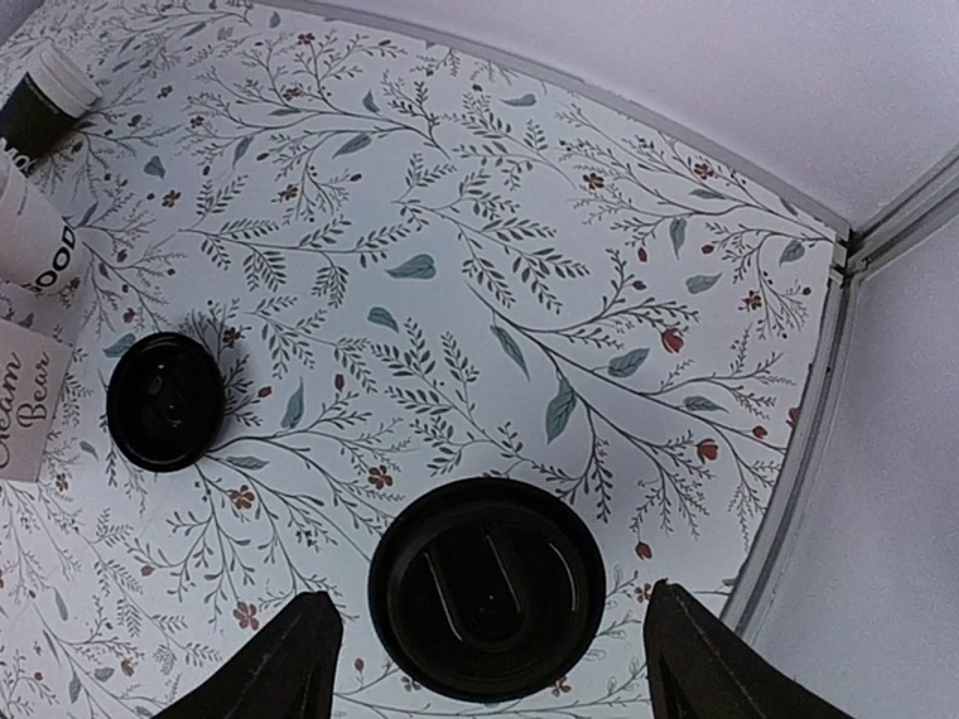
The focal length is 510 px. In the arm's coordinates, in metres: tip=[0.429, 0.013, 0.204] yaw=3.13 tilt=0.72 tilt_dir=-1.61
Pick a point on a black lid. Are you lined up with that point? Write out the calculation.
Black lid: pixel (487, 577)
Spot straight below the gripper: (483, 568)
Offset right in the image ~ 0.001 m
Offset up in the image ~ -0.003 m
Image right, in the arm's axes = (cos(yaw), sin(yaw)) = (cos(3.13), sin(3.13)) = (-1.000, 0.012)
Image up, in the arm's axes = (-sin(yaw), cos(yaw)) = (-0.012, -1.000)
Move = offset right * image right + offset up * image up = 0.001 * (-1.000, 0.012) + (-0.003) * (-0.012, -1.000) = (-0.001, 0.003) m
Goal = tip + move = (0.429, 0.013) + (-0.001, 0.003) = (0.428, 0.016) m
Length of the move = sqrt((-0.001)**2 + 0.003**2) = 0.003 m
Lined up (within 0.02 m)? 0.003 < 0.02, so yes
